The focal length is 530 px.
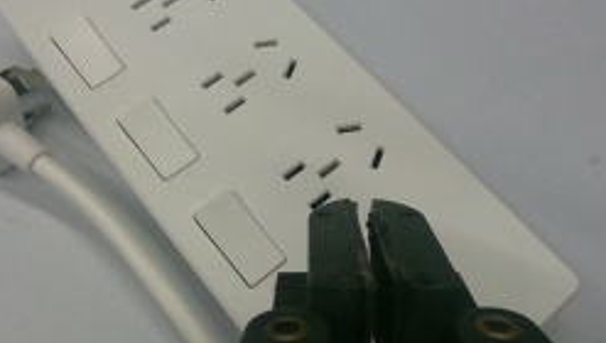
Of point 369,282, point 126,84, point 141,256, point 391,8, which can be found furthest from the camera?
point 391,8

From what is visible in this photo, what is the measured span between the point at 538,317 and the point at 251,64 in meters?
0.12

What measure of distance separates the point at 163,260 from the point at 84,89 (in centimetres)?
6.4

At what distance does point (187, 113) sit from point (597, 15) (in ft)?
0.56

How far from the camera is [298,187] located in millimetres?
164

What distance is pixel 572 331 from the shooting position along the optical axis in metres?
0.17

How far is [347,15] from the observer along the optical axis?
22.4 centimetres

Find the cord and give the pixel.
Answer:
(114, 224)

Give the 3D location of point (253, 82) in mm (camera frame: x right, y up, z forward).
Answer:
(-16, 30, 181)

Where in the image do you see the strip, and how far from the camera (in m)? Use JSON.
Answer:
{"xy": [288, 113], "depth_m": 0.176}

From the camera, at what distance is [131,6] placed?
197 mm

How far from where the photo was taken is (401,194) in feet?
0.53

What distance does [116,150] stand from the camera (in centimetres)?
17.2

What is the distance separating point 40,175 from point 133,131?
0.03m

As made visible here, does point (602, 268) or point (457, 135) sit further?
point (457, 135)

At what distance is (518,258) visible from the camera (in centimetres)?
15.3

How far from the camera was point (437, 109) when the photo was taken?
20.4 centimetres

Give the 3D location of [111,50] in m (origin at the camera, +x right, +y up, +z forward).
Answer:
(-0.066, 0.042, 0.189)

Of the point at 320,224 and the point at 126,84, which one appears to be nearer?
the point at 320,224
